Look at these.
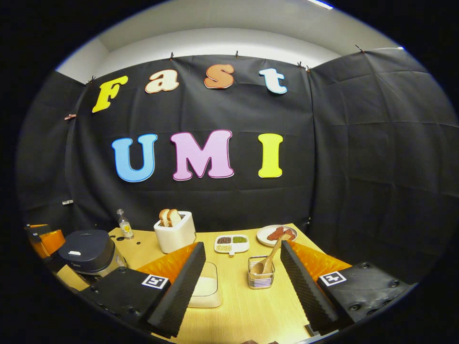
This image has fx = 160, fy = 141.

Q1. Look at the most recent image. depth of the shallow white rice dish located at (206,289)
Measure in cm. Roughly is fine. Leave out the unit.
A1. 35

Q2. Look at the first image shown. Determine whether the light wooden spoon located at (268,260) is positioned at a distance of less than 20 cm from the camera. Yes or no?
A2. no

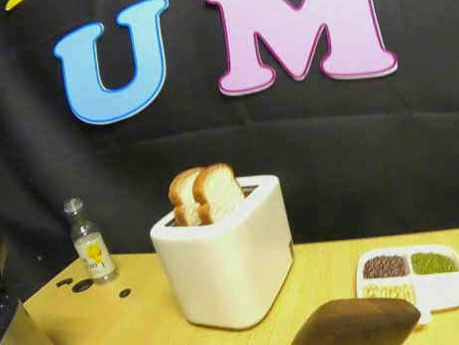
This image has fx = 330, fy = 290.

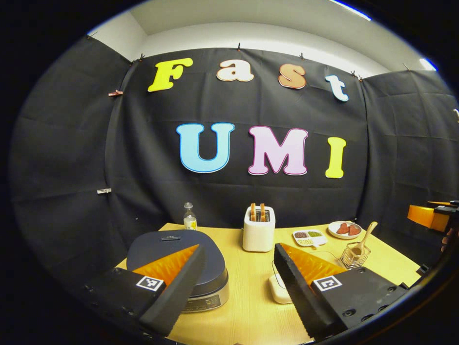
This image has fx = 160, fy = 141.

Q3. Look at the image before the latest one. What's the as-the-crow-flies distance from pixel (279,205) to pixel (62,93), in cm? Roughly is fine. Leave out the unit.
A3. 63

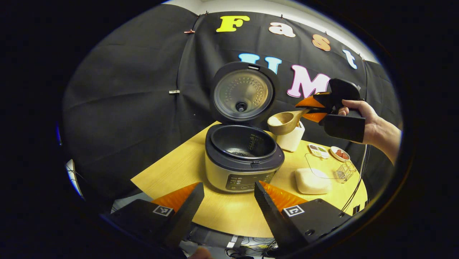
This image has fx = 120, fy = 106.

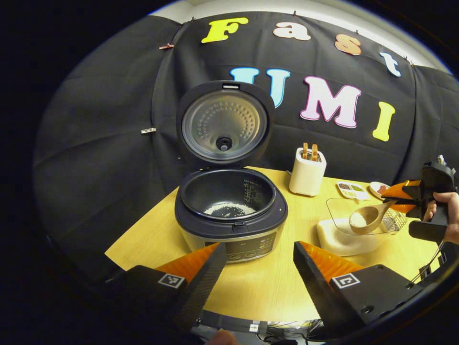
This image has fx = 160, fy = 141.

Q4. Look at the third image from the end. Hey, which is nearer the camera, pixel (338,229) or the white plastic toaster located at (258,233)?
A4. white plastic toaster located at (258,233)

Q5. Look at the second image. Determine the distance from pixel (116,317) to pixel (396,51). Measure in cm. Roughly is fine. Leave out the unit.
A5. 77

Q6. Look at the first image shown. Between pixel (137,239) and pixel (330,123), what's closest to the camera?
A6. pixel (137,239)

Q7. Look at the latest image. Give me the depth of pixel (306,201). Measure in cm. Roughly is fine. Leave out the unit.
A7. 52

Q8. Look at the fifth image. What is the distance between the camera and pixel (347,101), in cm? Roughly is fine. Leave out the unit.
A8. 56

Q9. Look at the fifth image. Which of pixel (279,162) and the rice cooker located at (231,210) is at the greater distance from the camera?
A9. pixel (279,162)

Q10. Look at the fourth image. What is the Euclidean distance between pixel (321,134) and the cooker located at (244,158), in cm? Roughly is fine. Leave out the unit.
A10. 88

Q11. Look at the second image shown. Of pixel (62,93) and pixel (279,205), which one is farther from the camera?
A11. pixel (62,93)

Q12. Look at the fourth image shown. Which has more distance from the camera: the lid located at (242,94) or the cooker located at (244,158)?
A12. lid

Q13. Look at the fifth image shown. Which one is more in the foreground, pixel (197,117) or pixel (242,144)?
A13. pixel (197,117)

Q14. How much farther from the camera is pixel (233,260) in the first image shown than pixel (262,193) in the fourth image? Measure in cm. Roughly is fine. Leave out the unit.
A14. 42

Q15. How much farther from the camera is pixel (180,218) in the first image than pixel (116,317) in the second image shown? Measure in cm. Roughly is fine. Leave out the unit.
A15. 18

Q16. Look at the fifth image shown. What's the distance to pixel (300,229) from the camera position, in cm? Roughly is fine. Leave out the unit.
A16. 39

